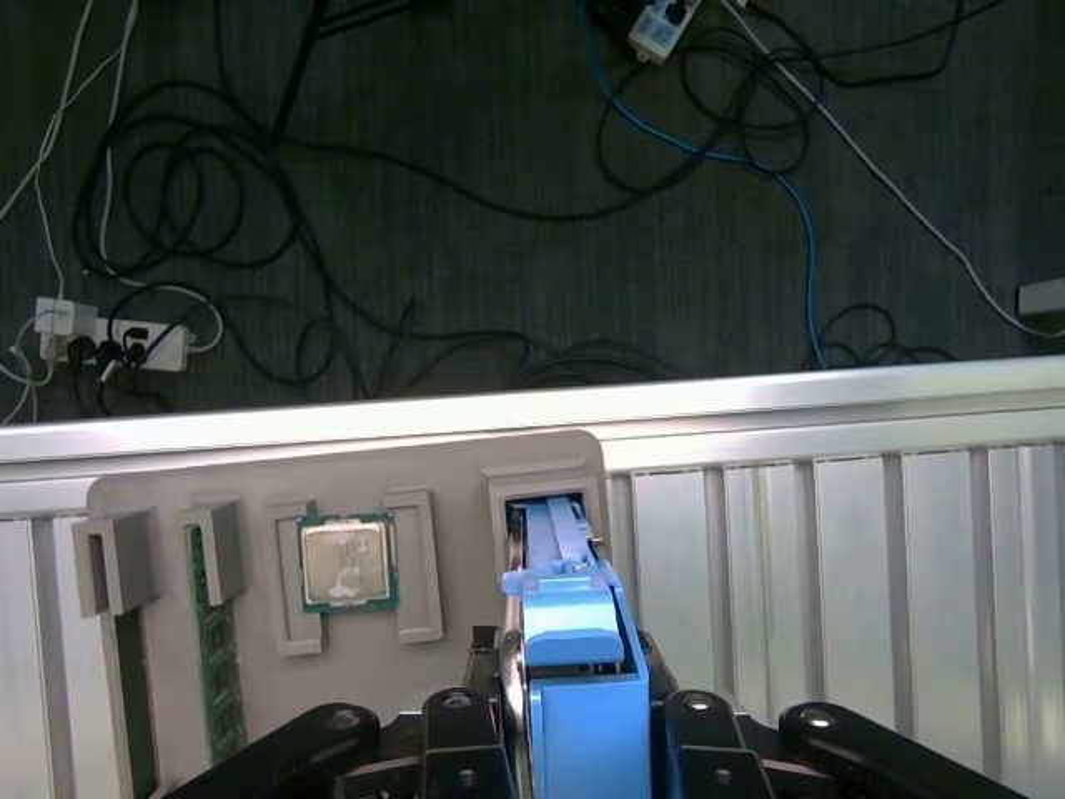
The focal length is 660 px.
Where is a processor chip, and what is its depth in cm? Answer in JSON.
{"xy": [345, 550], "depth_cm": 25.3}
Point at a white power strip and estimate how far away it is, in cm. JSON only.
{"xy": [656, 34], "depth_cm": 108.3}
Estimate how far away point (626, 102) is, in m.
1.10
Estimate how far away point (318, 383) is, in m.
1.08
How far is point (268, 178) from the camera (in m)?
1.08
